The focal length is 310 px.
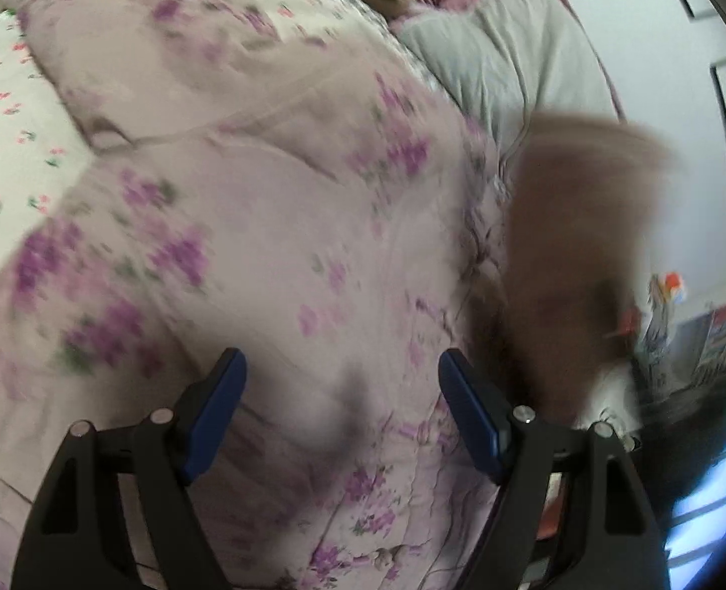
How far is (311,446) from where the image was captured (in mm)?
163

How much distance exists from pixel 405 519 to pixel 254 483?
0.15 m

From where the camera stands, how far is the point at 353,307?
0.658 ft

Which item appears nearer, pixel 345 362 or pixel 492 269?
pixel 345 362

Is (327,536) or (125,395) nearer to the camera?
(125,395)

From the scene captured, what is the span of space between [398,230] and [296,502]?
0.20 metres

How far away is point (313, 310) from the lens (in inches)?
7.01

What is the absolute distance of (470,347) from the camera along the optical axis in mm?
280

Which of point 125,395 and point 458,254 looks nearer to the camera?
point 125,395

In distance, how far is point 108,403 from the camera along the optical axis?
0.09 meters

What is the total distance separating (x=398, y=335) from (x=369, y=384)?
0.04 m

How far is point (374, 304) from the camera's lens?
0.699 ft

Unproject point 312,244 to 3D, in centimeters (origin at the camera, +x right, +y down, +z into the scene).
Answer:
(-3.0, -3.0, 18.0)

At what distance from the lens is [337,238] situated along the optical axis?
0.19 metres

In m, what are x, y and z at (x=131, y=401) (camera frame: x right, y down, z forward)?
(-0.094, 0.046, 0.095)

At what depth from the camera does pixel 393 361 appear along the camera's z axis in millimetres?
224

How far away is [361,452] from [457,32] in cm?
64.9
